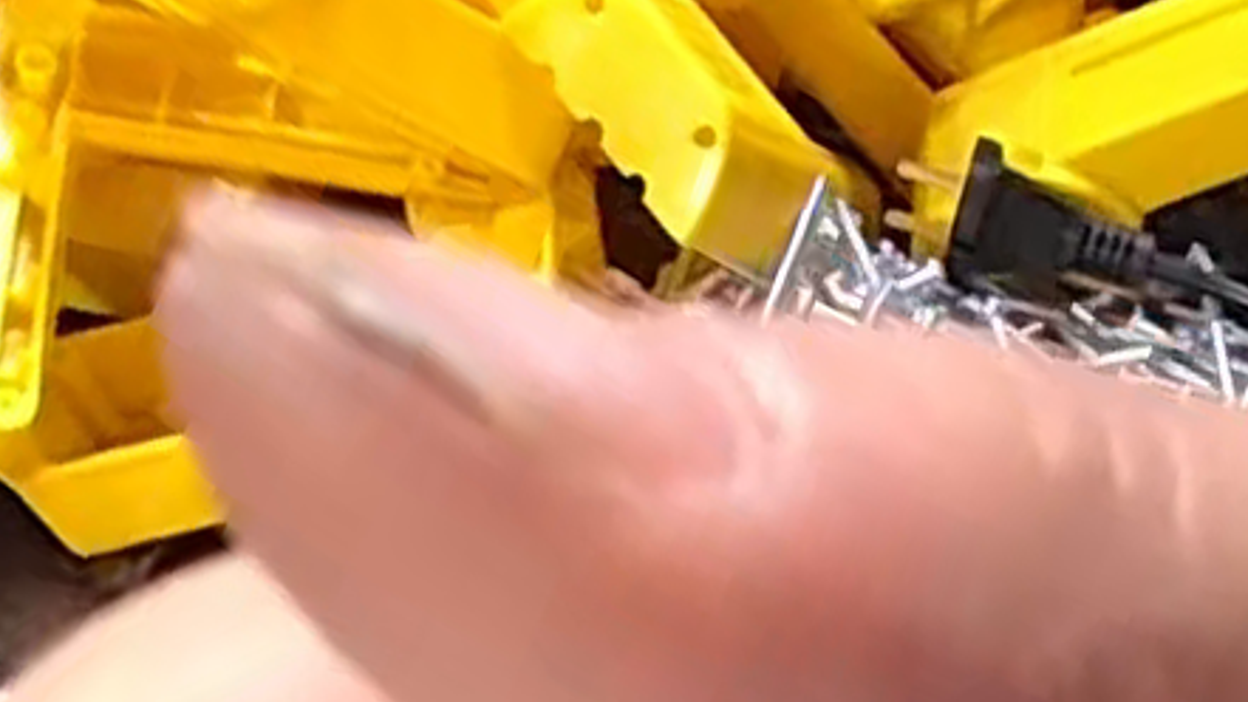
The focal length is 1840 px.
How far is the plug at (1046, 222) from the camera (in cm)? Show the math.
Edge pixels: (967, 165), (1197, 301)
Physical span: about 6.0 cm
Apparent span = sqrt((1197 - 967)^2 + (301 - 165)^2) = 267 px
Depth = focal length * physical span / apparent span = 1840 * 6.0 / 267 = 41.3 cm
